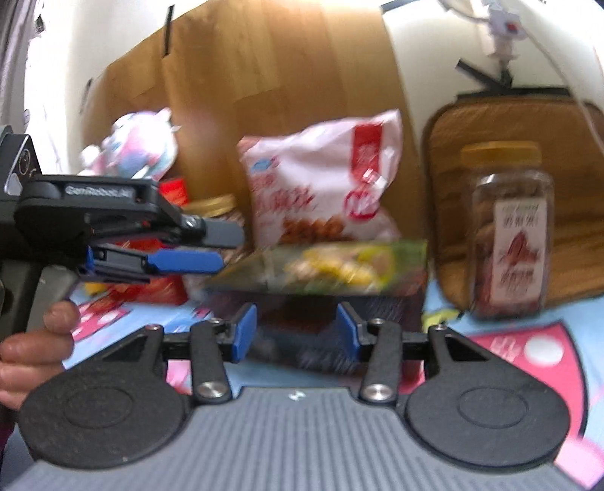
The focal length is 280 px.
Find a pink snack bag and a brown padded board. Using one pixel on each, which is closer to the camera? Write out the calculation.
Pink snack bag: pixel (319, 181), depth ≈ 35.7 cm
Brown padded board: pixel (510, 125), depth ≈ 27.7 cm
Depths: 27.7 < 35.7
Closer: brown padded board
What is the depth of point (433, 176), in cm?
35.3
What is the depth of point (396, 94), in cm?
34.3
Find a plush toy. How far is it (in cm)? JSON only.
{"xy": [141, 148], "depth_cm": 39.7}
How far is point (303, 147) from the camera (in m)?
0.37
